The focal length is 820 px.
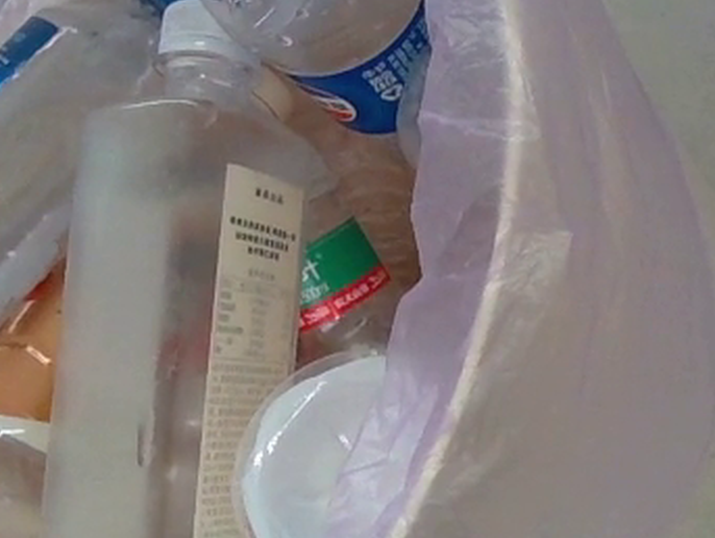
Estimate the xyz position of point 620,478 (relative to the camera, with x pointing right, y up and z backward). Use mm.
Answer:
(50, -40, -151)

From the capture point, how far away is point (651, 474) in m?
0.163

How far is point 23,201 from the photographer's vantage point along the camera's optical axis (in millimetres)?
268

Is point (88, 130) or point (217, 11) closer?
point (217, 11)

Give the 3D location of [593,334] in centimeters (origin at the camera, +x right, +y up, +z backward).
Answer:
(3.9, -1.1, -13.3)

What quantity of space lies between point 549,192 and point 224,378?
129 millimetres

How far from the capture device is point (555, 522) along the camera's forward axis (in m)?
0.138

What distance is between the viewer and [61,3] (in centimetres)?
29.2

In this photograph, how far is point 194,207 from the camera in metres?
0.231

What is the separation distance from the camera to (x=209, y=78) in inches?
10.02

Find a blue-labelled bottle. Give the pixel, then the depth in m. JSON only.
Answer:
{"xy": [330, 5], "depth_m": 0.209}

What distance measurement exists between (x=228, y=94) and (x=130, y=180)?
0.133 ft

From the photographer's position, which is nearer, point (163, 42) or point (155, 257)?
point (155, 257)

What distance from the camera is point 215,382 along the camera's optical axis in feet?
0.742

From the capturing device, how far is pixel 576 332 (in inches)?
5.10

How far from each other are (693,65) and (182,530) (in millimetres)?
370

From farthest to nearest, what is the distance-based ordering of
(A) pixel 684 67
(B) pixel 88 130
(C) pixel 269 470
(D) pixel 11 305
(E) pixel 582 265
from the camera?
(A) pixel 684 67 > (D) pixel 11 305 > (B) pixel 88 130 > (C) pixel 269 470 > (E) pixel 582 265

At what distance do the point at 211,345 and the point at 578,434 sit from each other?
11.9cm
